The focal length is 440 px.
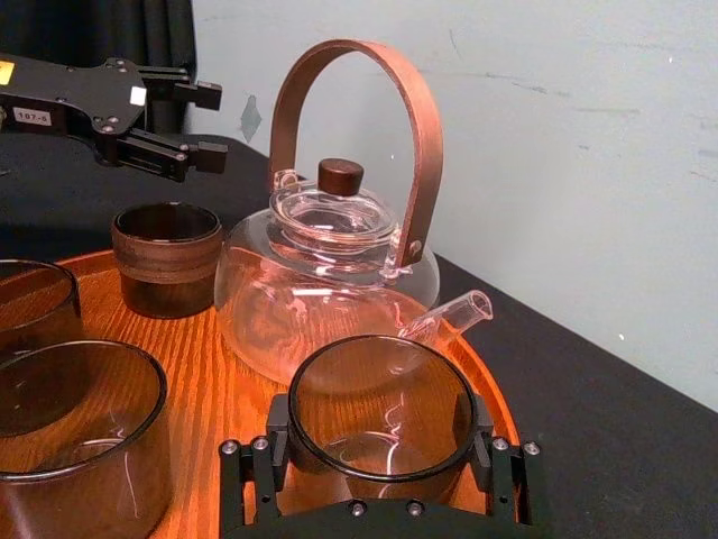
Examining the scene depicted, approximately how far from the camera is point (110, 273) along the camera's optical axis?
0.344 metres

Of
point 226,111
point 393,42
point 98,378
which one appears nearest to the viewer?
point 98,378

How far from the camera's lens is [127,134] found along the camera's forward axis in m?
0.270

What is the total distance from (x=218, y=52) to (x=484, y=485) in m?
0.868

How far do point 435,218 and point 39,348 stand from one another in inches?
14.81

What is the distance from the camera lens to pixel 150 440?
157 millimetres

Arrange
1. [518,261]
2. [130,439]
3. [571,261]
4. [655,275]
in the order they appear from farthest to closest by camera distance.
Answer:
[518,261], [571,261], [655,275], [130,439]

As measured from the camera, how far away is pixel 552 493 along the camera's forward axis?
22.6cm

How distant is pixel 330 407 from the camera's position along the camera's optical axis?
19.2 cm

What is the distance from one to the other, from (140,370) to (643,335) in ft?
1.144

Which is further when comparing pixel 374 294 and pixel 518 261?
pixel 518 261

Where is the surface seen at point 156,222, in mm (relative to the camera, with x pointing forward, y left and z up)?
(325, 151, 39)

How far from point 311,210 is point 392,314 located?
76 millimetres

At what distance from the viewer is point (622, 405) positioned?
0.297m

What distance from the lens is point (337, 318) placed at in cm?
23.9

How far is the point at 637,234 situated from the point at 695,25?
0.453 feet

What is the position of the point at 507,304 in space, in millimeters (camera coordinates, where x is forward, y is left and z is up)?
(400, -132, -26)

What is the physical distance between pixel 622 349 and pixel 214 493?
321mm

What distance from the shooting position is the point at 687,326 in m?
0.317

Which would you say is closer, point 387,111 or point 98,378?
point 98,378

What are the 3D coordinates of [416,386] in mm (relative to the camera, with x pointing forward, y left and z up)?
(191, -24, -48)

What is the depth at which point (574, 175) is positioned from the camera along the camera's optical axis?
14.08 inches

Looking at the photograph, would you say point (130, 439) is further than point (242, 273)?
No
